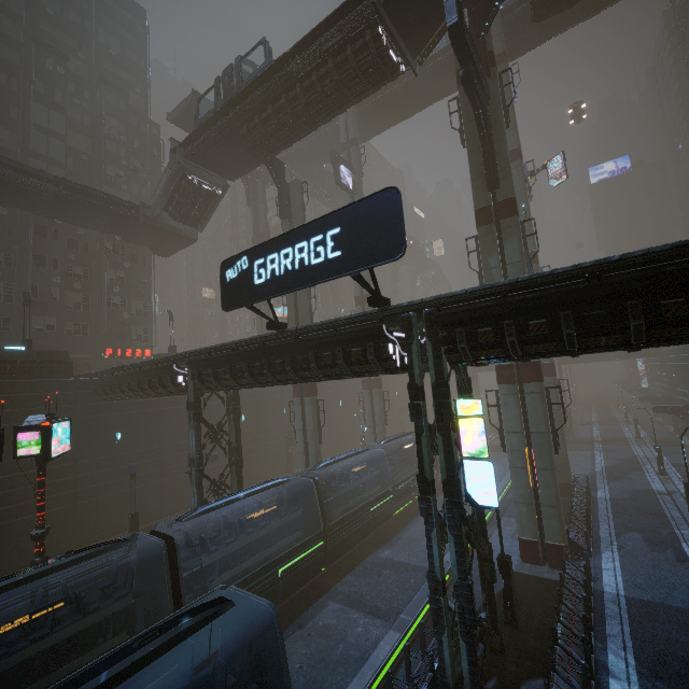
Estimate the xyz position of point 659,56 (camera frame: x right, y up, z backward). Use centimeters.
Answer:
(7233, 6614, -7912)

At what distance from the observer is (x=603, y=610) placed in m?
13.8

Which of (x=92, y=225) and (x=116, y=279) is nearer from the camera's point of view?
(x=92, y=225)

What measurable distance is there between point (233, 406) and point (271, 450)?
20.6 meters

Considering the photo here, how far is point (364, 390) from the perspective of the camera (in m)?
36.3

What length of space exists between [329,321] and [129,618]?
13792 mm

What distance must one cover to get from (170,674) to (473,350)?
11.2 meters

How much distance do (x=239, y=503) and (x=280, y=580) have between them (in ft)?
13.3

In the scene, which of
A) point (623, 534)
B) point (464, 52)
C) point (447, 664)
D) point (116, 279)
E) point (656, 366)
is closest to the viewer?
point (447, 664)

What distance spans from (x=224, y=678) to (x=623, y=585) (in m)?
17.4

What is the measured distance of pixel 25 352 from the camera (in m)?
23.9

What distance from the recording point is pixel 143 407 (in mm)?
28875

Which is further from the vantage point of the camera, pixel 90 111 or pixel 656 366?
pixel 656 366

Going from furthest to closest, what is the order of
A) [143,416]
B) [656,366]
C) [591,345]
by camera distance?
[656,366] > [143,416] > [591,345]

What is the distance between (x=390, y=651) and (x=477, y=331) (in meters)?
12.6

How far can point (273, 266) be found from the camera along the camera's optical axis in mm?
11656

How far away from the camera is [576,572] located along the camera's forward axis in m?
15.7

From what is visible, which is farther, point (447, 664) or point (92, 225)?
point (92, 225)

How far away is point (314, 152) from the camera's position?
46500mm

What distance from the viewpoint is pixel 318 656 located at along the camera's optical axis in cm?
1412

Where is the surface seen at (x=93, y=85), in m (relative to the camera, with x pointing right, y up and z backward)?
(-29.03, 29.90, -39.78)

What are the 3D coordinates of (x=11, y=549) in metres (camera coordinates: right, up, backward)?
(-20.90, -12.86, -21.61)

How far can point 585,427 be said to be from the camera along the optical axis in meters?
54.0
